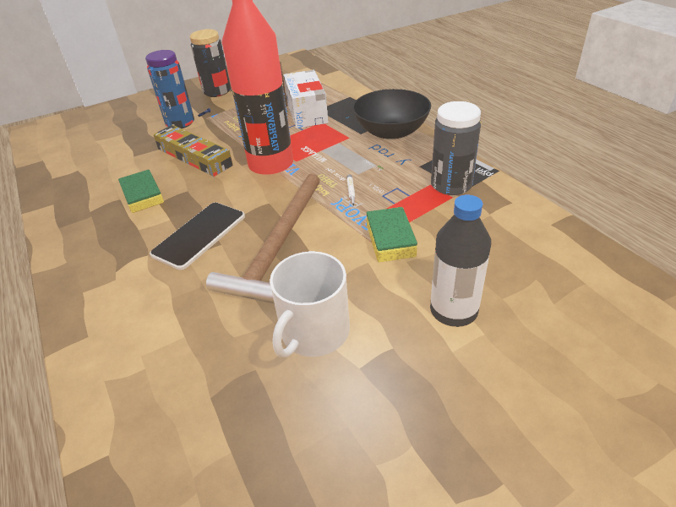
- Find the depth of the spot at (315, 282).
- 65.4 cm
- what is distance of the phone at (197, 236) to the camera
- 79.7 cm
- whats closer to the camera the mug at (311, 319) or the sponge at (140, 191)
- the mug
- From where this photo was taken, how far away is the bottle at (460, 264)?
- 56.7 cm
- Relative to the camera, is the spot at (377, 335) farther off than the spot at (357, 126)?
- no
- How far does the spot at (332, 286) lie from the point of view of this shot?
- 64.7 cm
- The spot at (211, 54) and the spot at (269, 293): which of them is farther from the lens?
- the spot at (211, 54)
